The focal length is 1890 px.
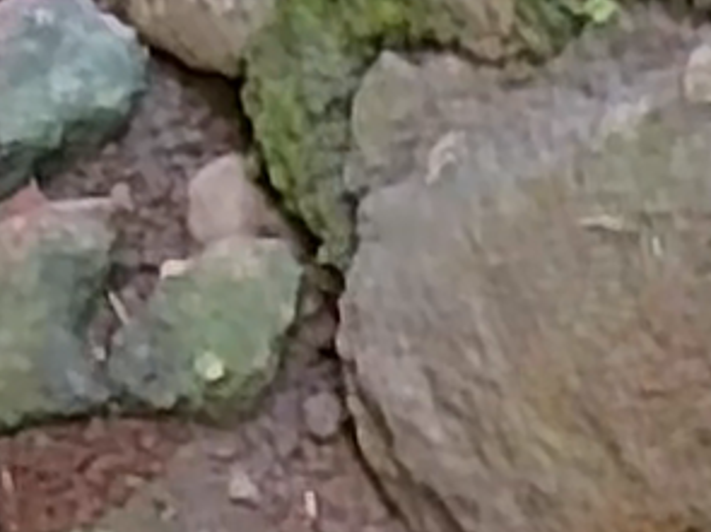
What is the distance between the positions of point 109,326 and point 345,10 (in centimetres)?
15.8

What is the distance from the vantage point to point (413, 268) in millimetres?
642

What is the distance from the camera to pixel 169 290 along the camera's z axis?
0.726 metres

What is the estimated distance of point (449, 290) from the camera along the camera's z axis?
2.031ft

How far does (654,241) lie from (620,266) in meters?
0.016

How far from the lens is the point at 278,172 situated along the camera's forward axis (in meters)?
0.745

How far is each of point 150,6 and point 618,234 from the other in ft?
1.056

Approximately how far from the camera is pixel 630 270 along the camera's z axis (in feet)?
1.762

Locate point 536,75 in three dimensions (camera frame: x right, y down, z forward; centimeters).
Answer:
(5.6, -5.9, 60.2)

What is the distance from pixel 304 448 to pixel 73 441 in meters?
0.089

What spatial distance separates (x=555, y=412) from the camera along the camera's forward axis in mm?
569

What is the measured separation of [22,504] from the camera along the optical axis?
2.305 ft

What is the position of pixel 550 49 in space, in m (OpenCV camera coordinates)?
(0.059, -0.066, 0.594)

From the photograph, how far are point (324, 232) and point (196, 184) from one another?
3.59 inches

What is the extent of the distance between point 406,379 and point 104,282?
5.97 inches

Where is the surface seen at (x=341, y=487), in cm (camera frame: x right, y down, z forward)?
(-0.5, 8.3, 70.9)

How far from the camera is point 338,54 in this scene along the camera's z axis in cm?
69.7

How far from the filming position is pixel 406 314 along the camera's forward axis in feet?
2.112
